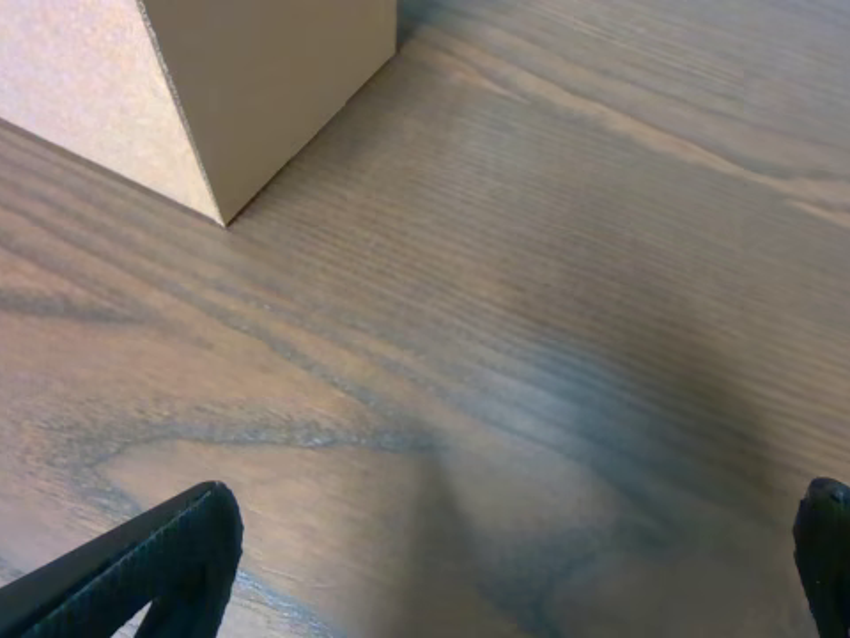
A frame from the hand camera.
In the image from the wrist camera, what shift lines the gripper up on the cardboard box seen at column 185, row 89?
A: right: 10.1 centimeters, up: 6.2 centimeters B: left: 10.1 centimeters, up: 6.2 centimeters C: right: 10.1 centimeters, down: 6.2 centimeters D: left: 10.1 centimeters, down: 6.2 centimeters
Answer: B
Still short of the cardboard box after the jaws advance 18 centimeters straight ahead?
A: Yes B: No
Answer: B
